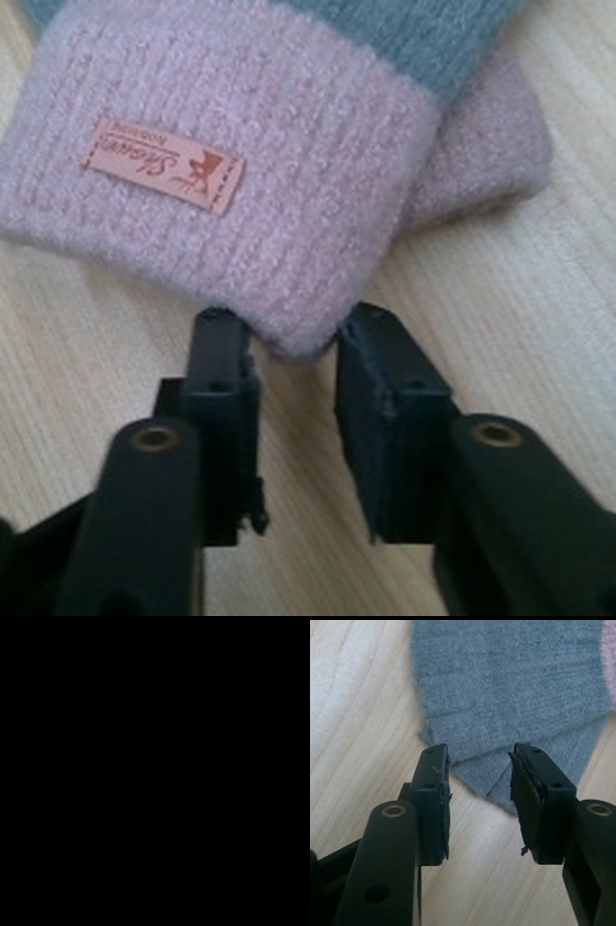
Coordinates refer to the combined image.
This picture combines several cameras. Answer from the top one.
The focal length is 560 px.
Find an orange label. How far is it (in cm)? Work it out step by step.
Position in the image: (165, 163)
Edges: (94, 138), (235, 188)
Size in pixels = √((235 - 94)² + (188 - 138)²) = 150 px
True size ≈ 2.9 cm
Depth = focal length · true size / size in pixels = 560 · 2.9 / 150 = 10.8 cm
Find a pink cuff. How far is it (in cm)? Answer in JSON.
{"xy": [240, 193], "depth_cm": 10.5}
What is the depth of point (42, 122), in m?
0.11
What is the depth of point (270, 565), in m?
0.12
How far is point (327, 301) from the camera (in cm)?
9.3
